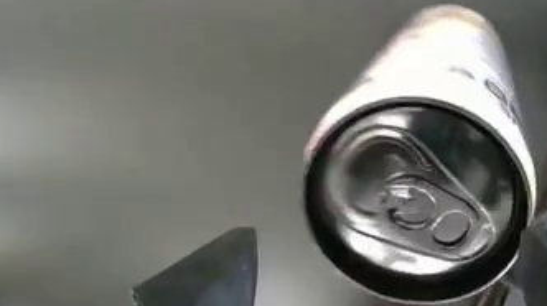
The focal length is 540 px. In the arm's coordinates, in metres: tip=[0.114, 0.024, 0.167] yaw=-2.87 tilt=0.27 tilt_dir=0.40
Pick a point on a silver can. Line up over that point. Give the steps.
Silver can: pixel (419, 166)
Going straight down, the gripper lands at: (411, 184)
Error right in the image ≈ 0.001 m
Error up in the image ≈ 0.005 m
Image right, in the arm's axes = (cos(yaw), sin(yaw)) = (cos(-2.87), sin(-2.87)) = (-0.963, -0.268)
Image up, in the arm's axes = (-sin(yaw), cos(yaw)) = (0.268, -0.963)
Move = error right · image right + error up · image up = 0.001 · (-0.963, -0.268) + 0.005 · (0.268, -0.963) = (0.000, -0.005) m
New position = tip + move = (0.114, 0.024) + (0.000, -0.005) = (0.114, 0.019) m
Length of the move = √(0.000² + (-0.005)²) = 0.005 m
Lined up already (within 0.02 m)? 0.005 < 0.02, so yes
